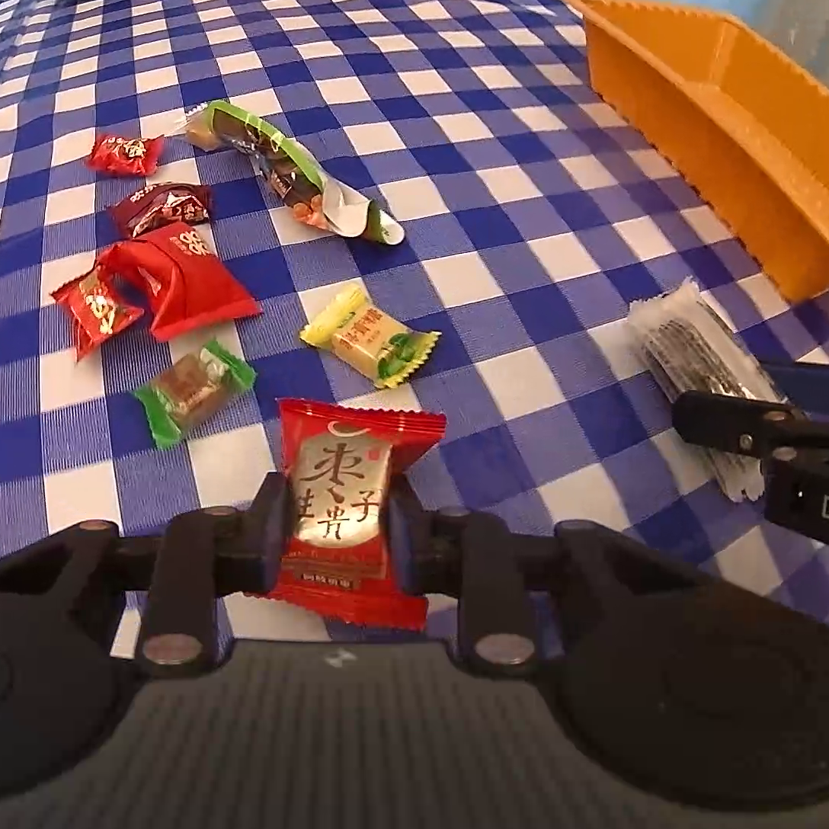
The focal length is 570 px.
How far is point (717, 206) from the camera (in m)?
0.275
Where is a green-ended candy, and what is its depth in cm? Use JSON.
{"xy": [195, 391], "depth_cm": 19.1}
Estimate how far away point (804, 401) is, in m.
0.163
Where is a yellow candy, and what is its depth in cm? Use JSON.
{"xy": [370, 341], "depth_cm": 20.8}
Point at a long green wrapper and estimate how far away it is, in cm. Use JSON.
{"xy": [290, 170], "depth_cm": 24.5}
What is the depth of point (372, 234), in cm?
24.2
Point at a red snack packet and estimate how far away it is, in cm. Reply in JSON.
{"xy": [350, 444], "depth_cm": 14.6}
